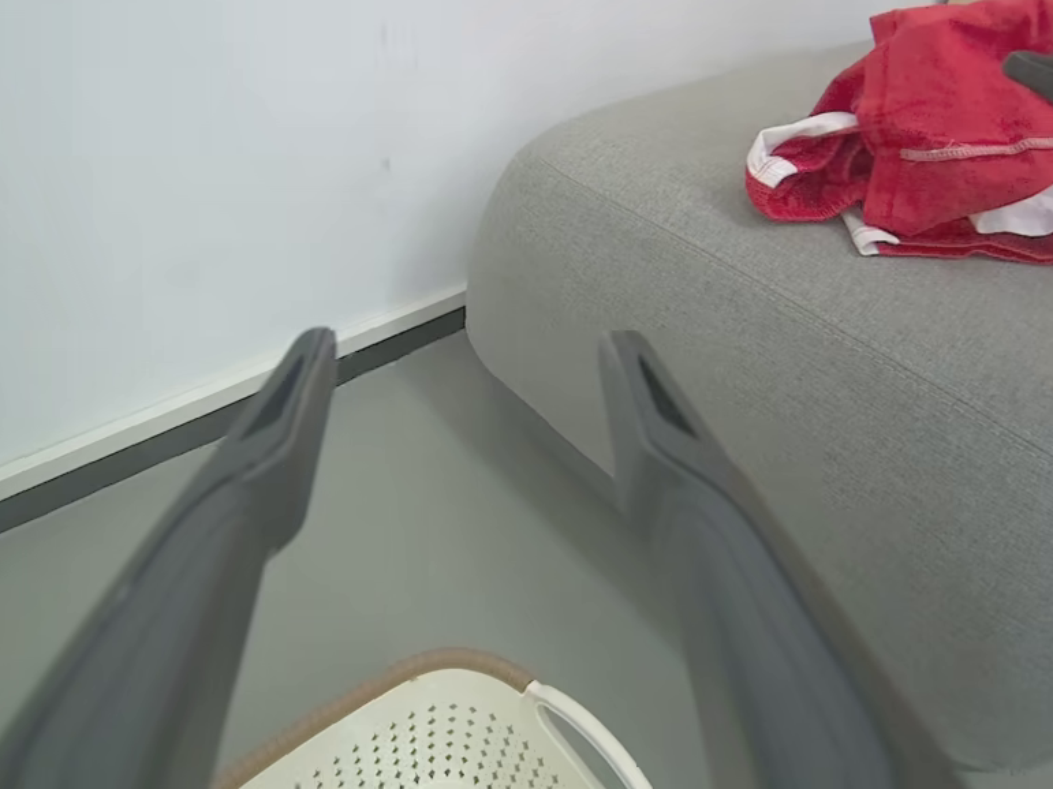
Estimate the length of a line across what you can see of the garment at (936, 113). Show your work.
Real size: about 15.4 cm
Opposite edges: (934, 5), (940, 256)
Apparent size = sqrt((940 - 934)^2 + (256 - 5)^2) = 251 px
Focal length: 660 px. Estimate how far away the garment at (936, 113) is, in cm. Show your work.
Depth = focal length * real size / apparent size = 660 * 15.4 / 251 = 40.5 cm
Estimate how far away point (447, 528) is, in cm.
63.2
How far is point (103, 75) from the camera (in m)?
0.455
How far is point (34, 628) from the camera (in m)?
0.522
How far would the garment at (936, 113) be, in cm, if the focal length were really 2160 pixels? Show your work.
Depth = focal length * real size / apparent size = 2160 * 15.4 / 251 = 132.5 cm
